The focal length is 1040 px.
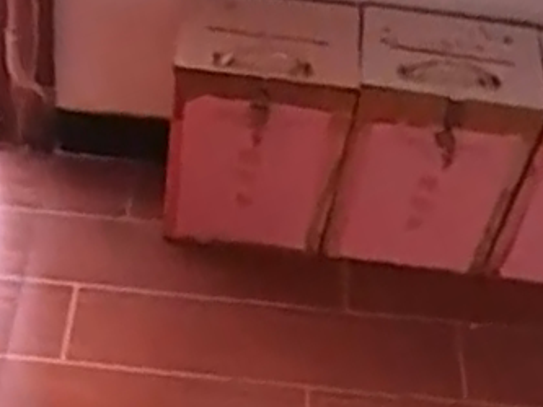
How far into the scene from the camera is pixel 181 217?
1616 mm

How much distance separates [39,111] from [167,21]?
0.29 m

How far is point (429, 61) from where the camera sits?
58.12 inches

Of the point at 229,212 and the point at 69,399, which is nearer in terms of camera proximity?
the point at 69,399

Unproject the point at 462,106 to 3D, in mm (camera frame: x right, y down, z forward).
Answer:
(258, -132, 1454)

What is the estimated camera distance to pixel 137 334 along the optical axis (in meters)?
1.54

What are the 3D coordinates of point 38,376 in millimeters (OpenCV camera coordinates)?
(-332, 247, 1459)

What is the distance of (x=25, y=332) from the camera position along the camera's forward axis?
149.8 centimetres

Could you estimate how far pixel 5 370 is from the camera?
1461 millimetres

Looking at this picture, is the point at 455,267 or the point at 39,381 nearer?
the point at 39,381

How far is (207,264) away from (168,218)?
9.5 cm

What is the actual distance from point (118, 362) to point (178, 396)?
0.342 ft

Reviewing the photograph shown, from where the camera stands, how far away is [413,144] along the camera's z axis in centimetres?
150.3

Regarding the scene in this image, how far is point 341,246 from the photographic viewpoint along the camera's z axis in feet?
5.38

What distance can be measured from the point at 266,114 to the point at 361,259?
0.32m

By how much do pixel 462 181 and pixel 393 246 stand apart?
0.16 metres

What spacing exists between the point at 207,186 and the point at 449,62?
0.39 m

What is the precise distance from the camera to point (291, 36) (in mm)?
1458

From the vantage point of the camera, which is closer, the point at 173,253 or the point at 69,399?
the point at 69,399

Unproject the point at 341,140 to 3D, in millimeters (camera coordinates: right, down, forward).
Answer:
(99, -89, 1501)

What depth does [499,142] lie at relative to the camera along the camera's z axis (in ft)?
4.92
